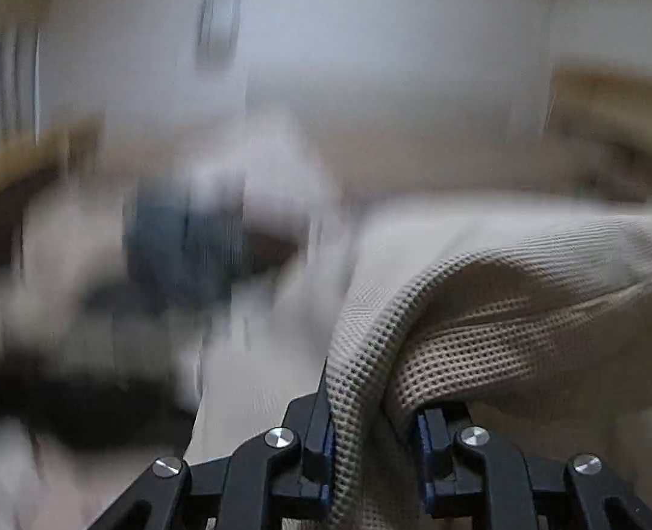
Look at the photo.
Estimate the distance from the camera to the beige waffle-knit garment at pixel column 528, row 305.
9.5 centimeters

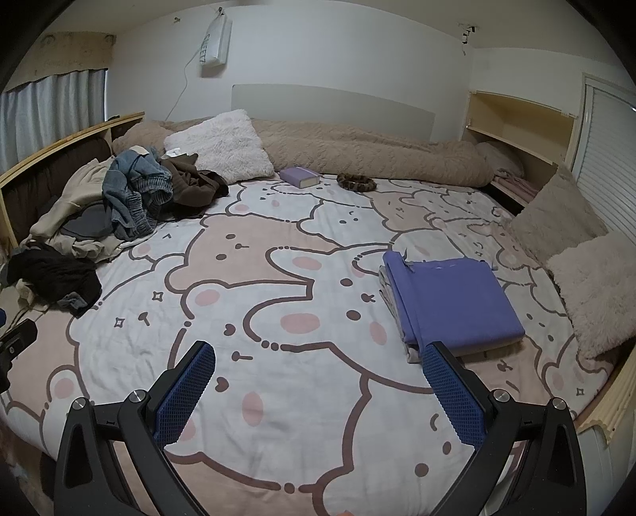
Estimate the distance from the camera to the folded purple garment at pixel column 449, row 302.
37.7 centimeters

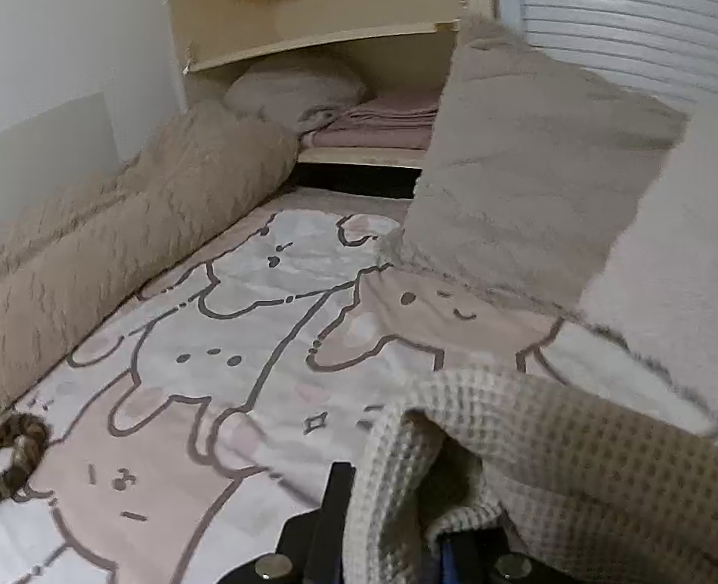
Estimate the distance from the camera to the beige waffle-knit garment at pixel column 658, row 492.
5.8 centimeters

